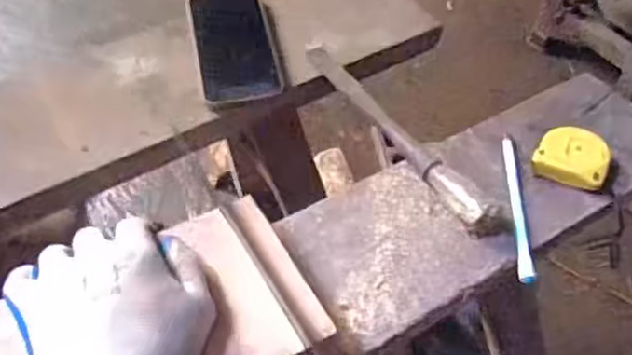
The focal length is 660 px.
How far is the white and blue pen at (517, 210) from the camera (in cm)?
54.4
